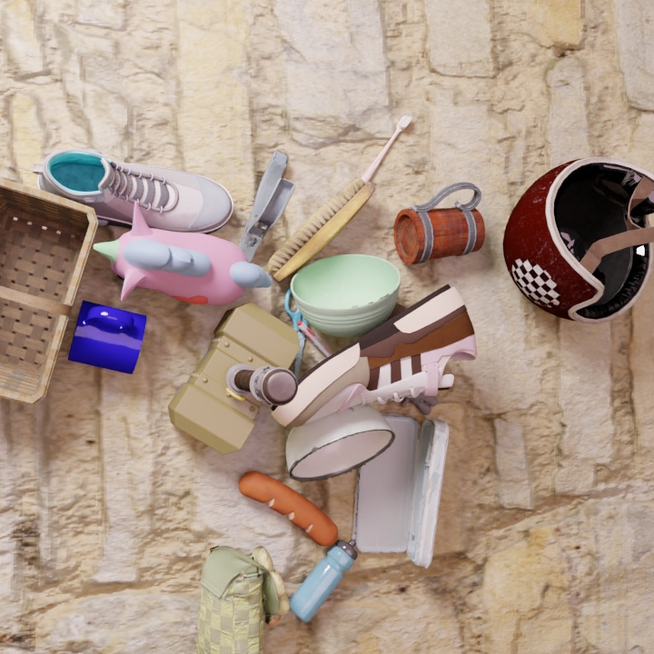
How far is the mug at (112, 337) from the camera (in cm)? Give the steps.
Edges: (75, 329), (141, 345)
Real span across the view ≈ 8.8 cm
Span in the image = √((141 - 75)² + (345 - 329)²) = 68 px
Focal length ≈ 830 px
Depth = focal length · real span / span in the image = 830 · 8.8 / 68 = 107.4 cm
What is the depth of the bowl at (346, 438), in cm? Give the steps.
Edges: (286, 464), (392, 428)
Real span across the view ≈ 15.3 cm
Span in the image = √((392 - 286)² + (464 - 428)²) = 112 px
Depth = focal length · real span / span in the image = 830 · 15.3 / 112 = 113.4 cm
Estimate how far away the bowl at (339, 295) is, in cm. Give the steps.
Edges: (290, 290), (399, 290)
Real span across the view ≈ 14.9 cm
Span in the image = 399 - 290 = 109 px
Depth = focal length · real span / span in the image = 830 · 14.9 / 109 = 113.5 cm
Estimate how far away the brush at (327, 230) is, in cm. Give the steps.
Edges: (272, 276), (370, 183)
Real span across the view ≈ 19.1 cm
Span in the image = √((370 - 272)² + (276 - 183)²) = 135 px
Depth = focal length · real span / span in the image = 830 · 19.1 / 135 = 117.4 cm
